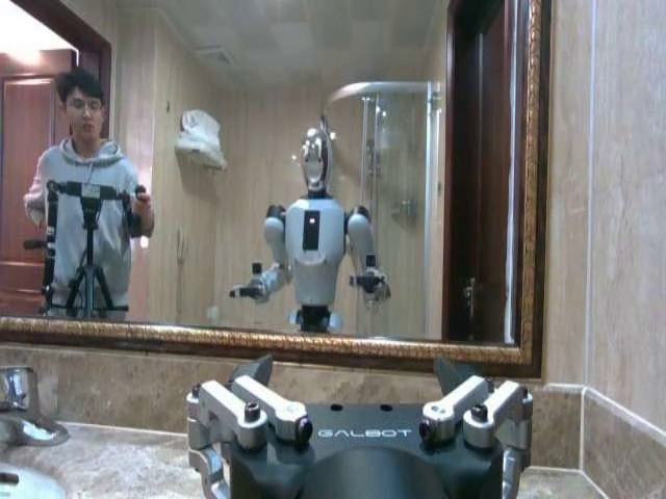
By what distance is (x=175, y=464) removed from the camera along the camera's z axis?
0.64 m

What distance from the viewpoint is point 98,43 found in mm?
2260

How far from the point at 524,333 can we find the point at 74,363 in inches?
38.21

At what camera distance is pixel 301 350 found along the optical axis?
70.5 cm

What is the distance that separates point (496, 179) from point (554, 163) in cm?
84.9

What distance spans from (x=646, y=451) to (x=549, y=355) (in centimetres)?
18.3

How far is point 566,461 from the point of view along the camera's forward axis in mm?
668

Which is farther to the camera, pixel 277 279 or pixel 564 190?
pixel 277 279

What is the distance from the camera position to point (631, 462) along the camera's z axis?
545 mm

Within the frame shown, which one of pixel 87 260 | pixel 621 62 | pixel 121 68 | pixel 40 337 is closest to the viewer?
pixel 621 62

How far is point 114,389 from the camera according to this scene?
751mm

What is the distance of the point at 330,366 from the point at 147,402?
1.348 feet

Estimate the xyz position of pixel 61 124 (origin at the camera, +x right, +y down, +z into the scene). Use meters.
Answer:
(-1.858, -0.671, 2.289)

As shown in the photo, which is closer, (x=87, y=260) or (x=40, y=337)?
(x=40, y=337)

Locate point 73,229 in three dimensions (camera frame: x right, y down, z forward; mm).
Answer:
(-1207, -93, 1551)

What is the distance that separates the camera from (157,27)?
7.568ft

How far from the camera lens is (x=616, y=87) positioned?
0.61 metres

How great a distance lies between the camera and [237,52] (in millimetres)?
2863

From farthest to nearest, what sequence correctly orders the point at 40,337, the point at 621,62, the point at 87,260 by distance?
the point at 87,260
the point at 40,337
the point at 621,62

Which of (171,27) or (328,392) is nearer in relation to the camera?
(328,392)

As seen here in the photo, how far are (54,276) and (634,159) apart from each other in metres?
2.02

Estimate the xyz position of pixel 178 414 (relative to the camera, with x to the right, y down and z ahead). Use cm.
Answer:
(-34.2, 25.8, 73.5)

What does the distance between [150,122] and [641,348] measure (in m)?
2.56
